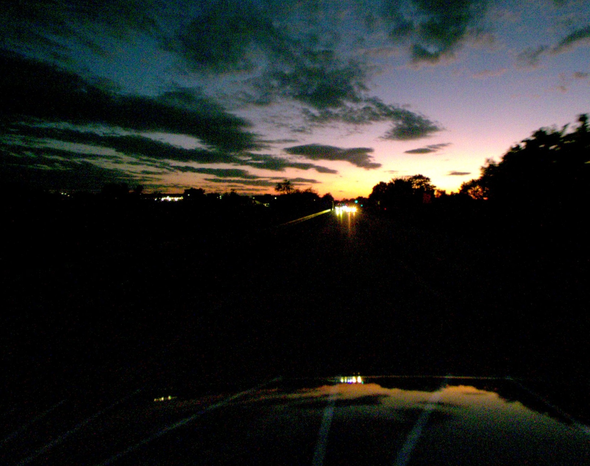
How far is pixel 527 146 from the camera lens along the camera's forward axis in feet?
102

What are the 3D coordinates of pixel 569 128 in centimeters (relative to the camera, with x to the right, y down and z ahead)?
(2884, -1051, 2874)

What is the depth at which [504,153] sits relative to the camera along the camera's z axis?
37022 mm

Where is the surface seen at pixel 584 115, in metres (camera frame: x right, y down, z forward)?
(25.05, -9.76, 23.47)

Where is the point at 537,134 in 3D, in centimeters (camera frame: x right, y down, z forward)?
(2563, -992, 2932)

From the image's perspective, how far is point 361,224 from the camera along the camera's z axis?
1064 inches

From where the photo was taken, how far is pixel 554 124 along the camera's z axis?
97.6 feet

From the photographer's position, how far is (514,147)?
113 feet

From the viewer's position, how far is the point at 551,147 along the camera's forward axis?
3003 cm

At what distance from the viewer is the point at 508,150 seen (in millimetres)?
34940

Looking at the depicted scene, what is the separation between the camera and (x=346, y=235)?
17.8m

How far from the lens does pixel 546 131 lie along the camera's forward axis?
2947 centimetres
